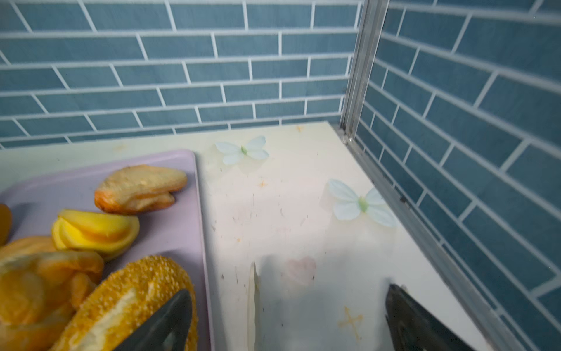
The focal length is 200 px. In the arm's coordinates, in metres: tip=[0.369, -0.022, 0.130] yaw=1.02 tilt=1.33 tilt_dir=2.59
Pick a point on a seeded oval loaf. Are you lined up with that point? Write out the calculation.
Seeded oval loaf: at (130, 292)
Where the gripper would land if lowered straight down: below the picture
Error right in the picture ≈ -0.119 m
Error up in the picture ≈ 0.027 m
Picture right, in the arm's axes = (cos(yaw), sin(yaw)) = (cos(1.02), sin(1.02)) = (0.523, 0.852)
Picture up, in the arm's axes = (-sin(yaw), cos(yaw)) = (-0.852, 0.523)
Move = error right · picture right + error up · picture up = -0.119 · (0.523, 0.852) + 0.027 · (-0.852, 0.523) = (-0.085, -0.087) m
Goal = tip + move = (0.369, -0.022) + (-0.085, -0.087) = (0.284, -0.109) m
Length of the move = √((-0.085)² + (-0.087)²) = 0.122 m
Lined up (within 0.02 m)? 0.122 ≥ 0.02, so no
